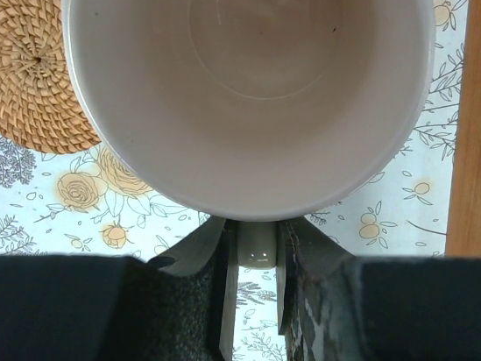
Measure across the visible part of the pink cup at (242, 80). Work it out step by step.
Real size: about 8.4 cm
Edge pixels: (76, 80), (428, 80)
Apparent size = 428 - 76 = 352 px
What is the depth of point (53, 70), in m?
0.18
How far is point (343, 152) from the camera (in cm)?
9.8
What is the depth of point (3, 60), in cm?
18.3
